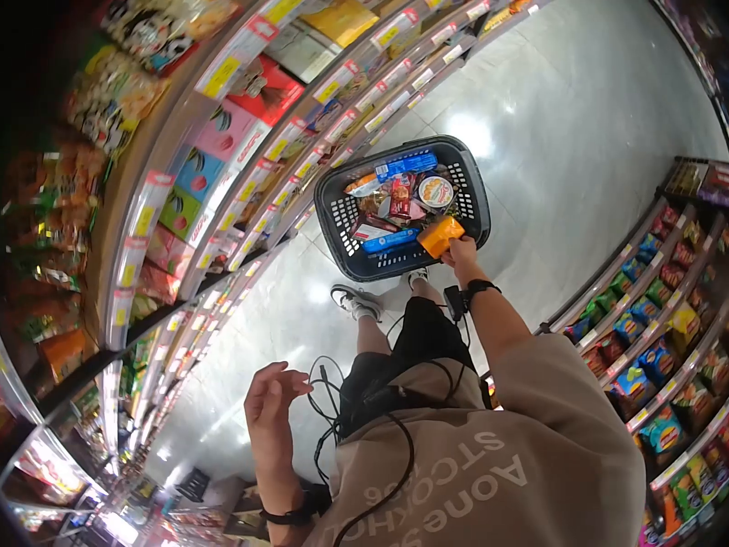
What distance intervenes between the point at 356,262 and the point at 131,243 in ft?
2.408

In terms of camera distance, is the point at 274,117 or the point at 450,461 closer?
the point at 450,461

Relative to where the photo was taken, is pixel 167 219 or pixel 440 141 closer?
pixel 167 219

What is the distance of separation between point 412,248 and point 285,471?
0.863 metres

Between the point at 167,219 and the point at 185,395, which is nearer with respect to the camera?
the point at 167,219

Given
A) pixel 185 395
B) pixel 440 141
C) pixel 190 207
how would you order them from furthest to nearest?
pixel 185 395, pixel 440 141, pixel 190 207

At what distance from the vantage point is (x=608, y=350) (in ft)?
2.818

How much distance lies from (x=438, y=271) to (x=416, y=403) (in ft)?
3.200

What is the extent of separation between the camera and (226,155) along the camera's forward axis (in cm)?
40.7

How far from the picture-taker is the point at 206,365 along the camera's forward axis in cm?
173.3

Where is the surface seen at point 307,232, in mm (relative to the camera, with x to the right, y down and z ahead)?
(-283, -206, 1374)

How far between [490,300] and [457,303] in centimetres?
6.9

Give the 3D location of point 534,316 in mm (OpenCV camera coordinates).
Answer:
(928, 229, 1316)

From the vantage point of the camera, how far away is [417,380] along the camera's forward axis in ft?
1.753

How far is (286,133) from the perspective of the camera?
0.438 metres

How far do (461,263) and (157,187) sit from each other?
1.875 feet

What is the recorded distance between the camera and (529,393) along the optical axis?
0.267 m

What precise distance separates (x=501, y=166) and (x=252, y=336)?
1.664 meters

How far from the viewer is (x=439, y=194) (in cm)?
89.6

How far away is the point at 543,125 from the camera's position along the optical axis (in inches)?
39.61

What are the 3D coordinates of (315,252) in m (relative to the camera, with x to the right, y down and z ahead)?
(-0.250, -0.107, 1.405)

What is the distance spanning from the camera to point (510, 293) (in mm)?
1340

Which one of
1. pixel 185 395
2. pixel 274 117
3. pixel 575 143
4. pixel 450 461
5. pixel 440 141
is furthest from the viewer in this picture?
pixel 185 395
